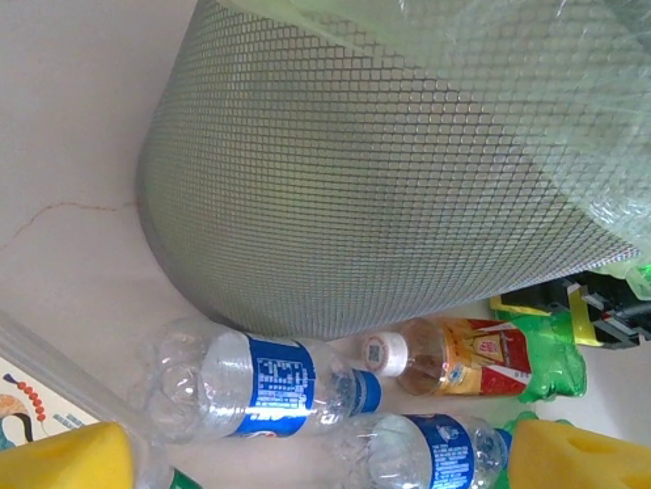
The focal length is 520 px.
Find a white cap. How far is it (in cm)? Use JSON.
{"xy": [384, 349], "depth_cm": 34.4}
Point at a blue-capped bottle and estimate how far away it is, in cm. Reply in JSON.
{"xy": [396, 463], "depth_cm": 29.7}
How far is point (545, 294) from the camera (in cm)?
39.7
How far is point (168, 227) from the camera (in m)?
0.295
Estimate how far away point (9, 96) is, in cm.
30.8
